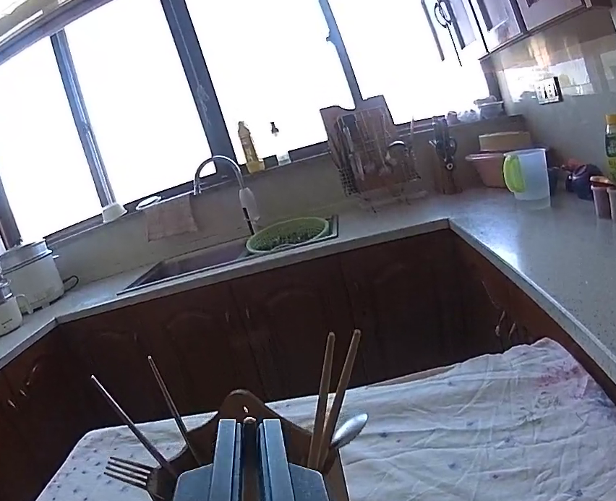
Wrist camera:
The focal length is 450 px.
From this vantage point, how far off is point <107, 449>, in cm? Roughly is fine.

About 60cm

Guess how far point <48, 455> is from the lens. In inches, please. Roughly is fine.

About 47in

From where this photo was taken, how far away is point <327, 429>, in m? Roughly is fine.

About 0.28m

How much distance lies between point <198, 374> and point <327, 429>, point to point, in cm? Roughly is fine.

About 129cm

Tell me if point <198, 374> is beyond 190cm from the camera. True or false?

False

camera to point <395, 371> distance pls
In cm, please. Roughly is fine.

About 142cm

